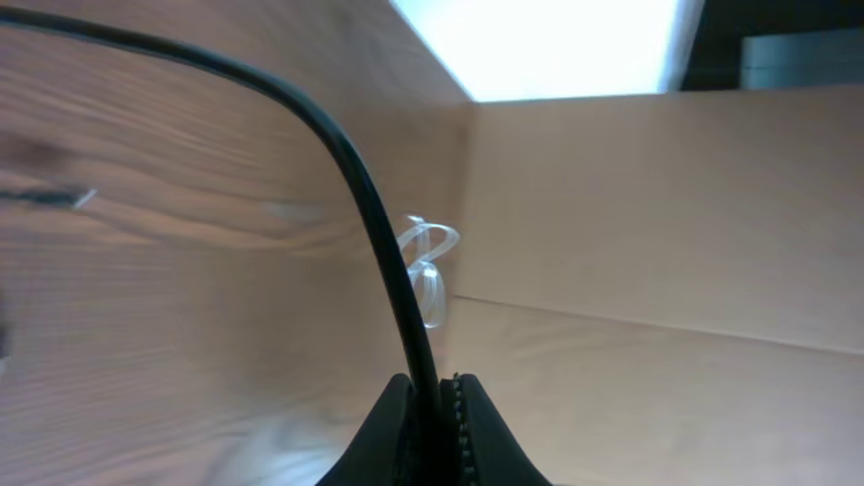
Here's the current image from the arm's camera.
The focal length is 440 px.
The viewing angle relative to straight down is 66 deg.
